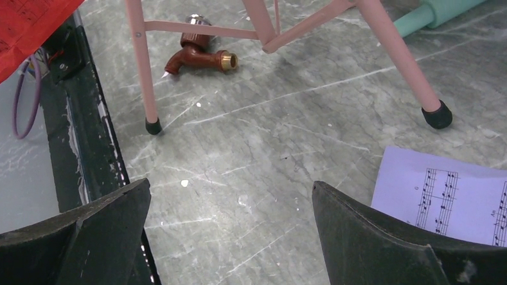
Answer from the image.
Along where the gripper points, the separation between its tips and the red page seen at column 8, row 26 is 165 mm.
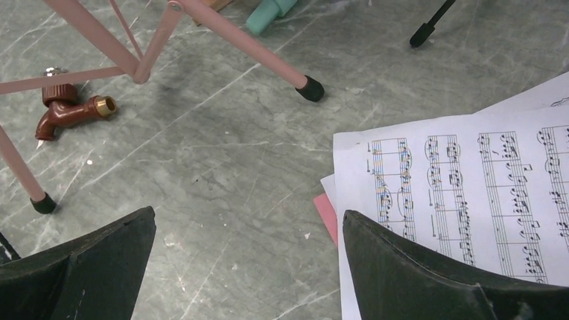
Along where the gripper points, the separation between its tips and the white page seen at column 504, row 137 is 117 mm.
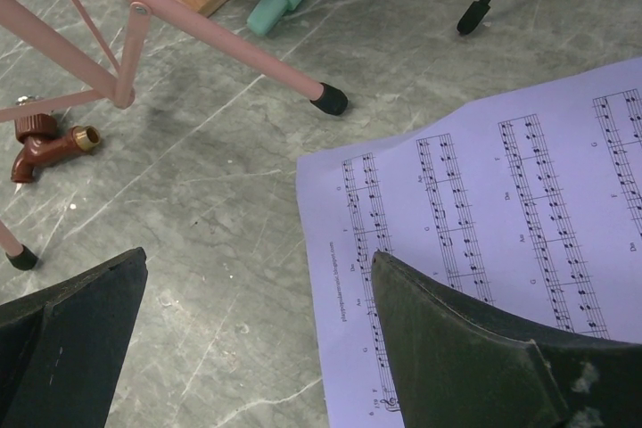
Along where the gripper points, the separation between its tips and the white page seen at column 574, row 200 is 73 mm.
